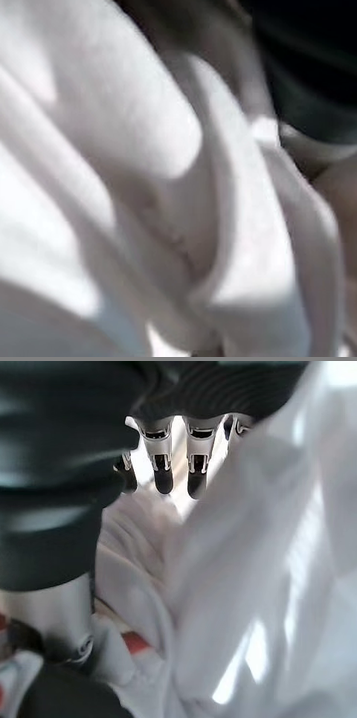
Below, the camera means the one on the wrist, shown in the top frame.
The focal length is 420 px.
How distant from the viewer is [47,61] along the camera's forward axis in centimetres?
6.2

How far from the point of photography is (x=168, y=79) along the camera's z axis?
2.55 inches

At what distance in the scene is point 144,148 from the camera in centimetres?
6.6

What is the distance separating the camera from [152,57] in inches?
2.50
